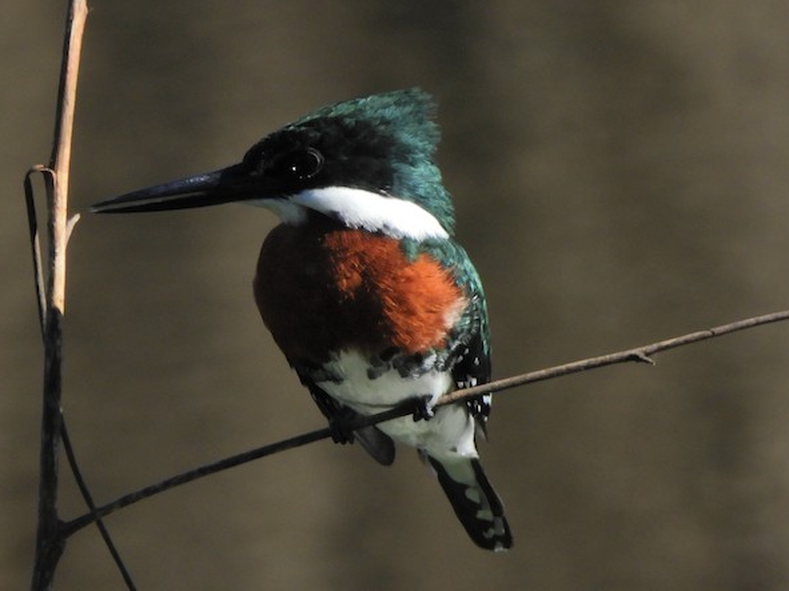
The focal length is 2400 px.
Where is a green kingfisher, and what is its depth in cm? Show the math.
Pixel: (366, 284)
Edge pixels: (290, 124), (501, 550)
Size in pixels = sqrt((501 - 290)^2 + (550 - 124)^2) = 475 px
True size: about 13.7 cm
Distance from the camera = focal length * true size / size in pixels = 2400 * 13.7 / 475 = 69.2 cm
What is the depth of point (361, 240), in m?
0.679
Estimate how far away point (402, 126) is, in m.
0.667
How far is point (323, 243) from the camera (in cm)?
68.1
